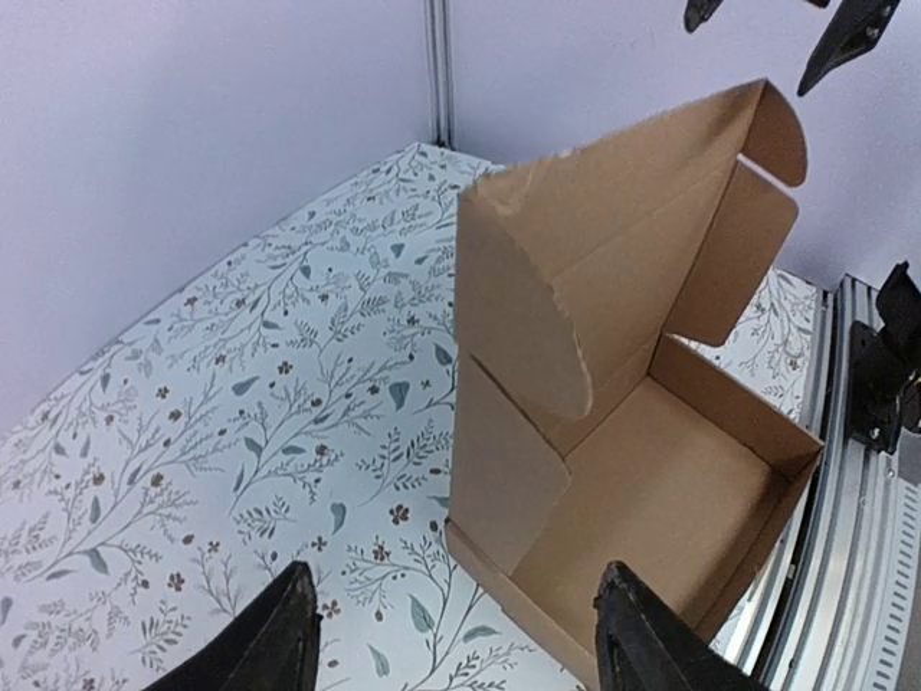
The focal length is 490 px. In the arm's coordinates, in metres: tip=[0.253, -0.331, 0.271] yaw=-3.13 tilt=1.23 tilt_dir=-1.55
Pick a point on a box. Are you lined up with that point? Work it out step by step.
Box: at (606, 445)
Where the gripper would land if it went straight down: (462, 689)
Error right in the picture: about 0.125 m
Error up in the picture: about 0.195 m
Picture right, in the arm's axes = (cos(yaw), sin(yaw)) = (cos(-3.13), sin(-3.13)) = (-1.000, -0.012)
Picture up, in the arm's axes = (-sin(yaw), cos(yaw)) = (0.012, -1.000)
Move = error right * picture right + error up * picture up = 0.125 * (-1.000, -0.012) + 0.195 * (0.012, -1.000) = (-0.123, -0.197) m
New position = tip + move = (0.253, -0.331) + (-0.123, -0.197) = (0.130, -0.528) m
Distance to move = sqrt((-0.123)^2 + (-0.197)^2) = 0.232 m
Lined up (within 0.02 m)? 0.232 >= 0.02, so no
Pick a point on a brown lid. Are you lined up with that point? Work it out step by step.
Brown lid: at (631, 233)
Where the gripper would land if it went straight down: (462, 689)
Error right in the picture: about 0.079 m
Error up in the picture: about 0.156 m
Picture right, in the arm's axes = (cos(yaw), sin(yaw)) = (cos(-3.13), sin(-3.13)) = (-1.000, -0.012)
Picture up, in the arm's axes = (-sin(yaw), cos(yaw)) = (0.012, -1.000)
Move = error right * picture right + error up * picture up = 0.079 * (-1.000, -0.012) + 0.156 * (0.012, -1.000) = (-0.077, -0.157) m
New position = tip + move = (0.253, -0.331) + (-0.077, -0.157) = (0.176, -0.488) m
Distance to move = sqrt((-0.077)^2 + (-0.157)^2) = 0.175 m
Lined up (within 0.02 m)? 0.175 >= 0.02, so no
